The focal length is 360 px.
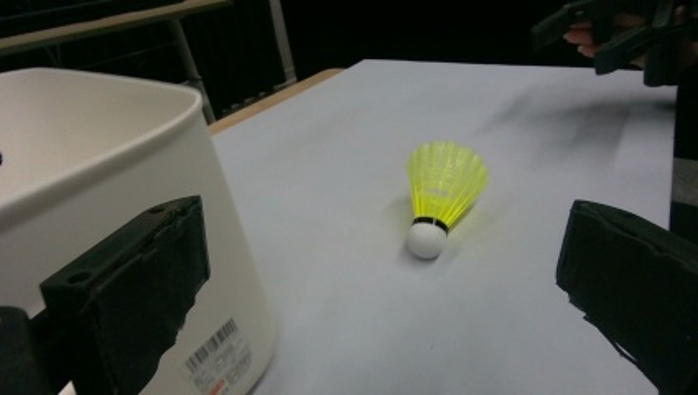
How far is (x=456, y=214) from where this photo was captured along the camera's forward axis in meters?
0.263

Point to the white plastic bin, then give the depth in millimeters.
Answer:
(91, 190), 97 millimeters

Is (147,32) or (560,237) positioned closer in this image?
(560,237)

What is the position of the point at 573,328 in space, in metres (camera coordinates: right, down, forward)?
(0.126, 0.073, 0.199)

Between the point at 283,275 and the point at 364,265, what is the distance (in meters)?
0.059

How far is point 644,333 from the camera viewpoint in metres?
0.068

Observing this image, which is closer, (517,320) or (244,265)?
(244,265)

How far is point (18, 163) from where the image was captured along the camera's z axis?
27.5cm

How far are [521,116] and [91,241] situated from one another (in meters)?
0.446

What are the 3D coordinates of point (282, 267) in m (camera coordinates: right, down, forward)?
(-0.050, 0.052, 0.268)

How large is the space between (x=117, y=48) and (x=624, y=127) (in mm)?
2537

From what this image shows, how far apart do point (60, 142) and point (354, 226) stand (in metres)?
0.242

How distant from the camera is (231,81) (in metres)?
2.630

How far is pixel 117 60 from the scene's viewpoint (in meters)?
2.099

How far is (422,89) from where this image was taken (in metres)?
0.549

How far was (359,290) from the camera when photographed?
0.241 meters

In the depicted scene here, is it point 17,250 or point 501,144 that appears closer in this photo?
point 17,250

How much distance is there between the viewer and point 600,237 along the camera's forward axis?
0.076 meters
